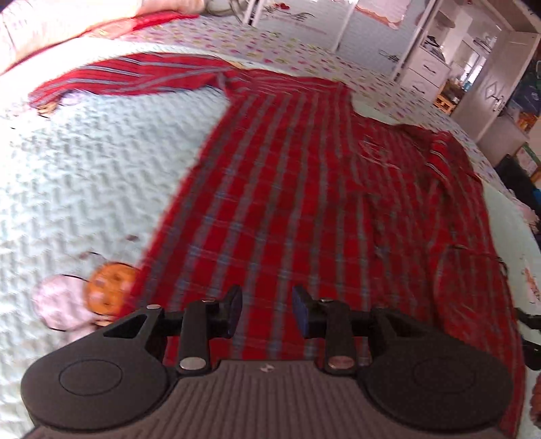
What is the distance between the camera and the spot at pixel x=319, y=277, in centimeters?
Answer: 20.8 centimeters
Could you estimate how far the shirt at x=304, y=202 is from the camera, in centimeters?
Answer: 25.4 centimeters
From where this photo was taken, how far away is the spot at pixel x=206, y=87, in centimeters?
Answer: 35.9 centimeters
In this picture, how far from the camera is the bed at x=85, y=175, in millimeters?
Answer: 202 millimeters
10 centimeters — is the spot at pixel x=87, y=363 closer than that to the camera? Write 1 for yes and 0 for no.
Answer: 1
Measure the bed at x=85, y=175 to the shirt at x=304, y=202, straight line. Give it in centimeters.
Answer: 23.0 centimeters
